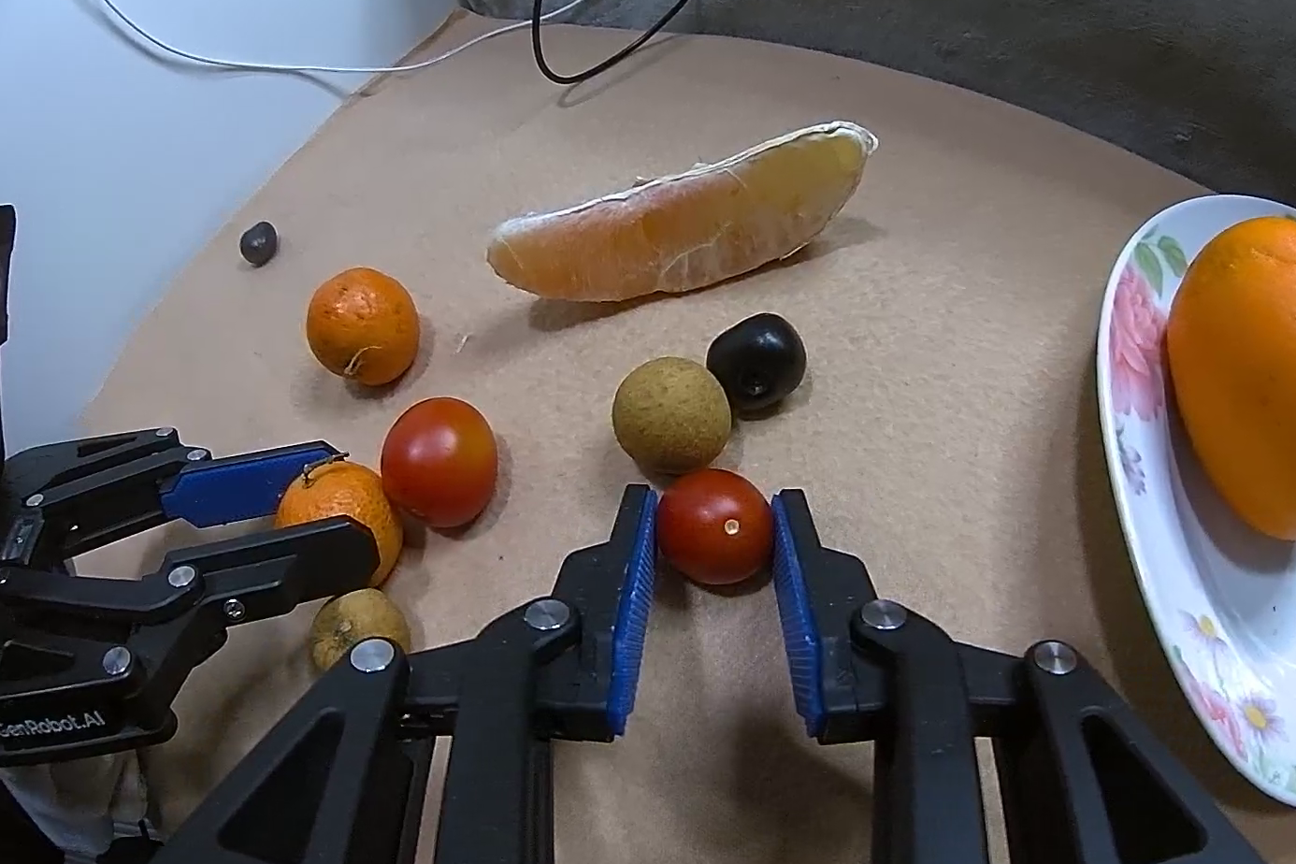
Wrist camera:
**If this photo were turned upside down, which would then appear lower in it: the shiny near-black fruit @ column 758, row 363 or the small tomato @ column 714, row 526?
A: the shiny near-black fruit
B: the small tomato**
A: the shiny near-black fruit

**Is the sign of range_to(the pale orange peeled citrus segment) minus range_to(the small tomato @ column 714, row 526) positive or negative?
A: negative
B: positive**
B: positive

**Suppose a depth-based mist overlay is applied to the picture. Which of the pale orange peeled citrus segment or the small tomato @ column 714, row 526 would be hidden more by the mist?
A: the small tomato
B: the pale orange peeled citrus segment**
B: the pale orange peeled citrus segment

